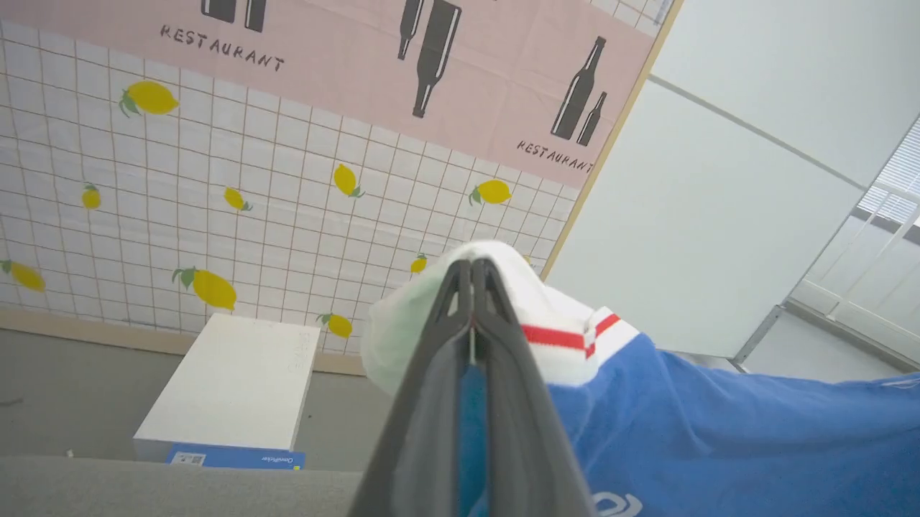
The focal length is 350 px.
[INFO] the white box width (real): 9.0 inches
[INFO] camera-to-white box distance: 23.1 inches
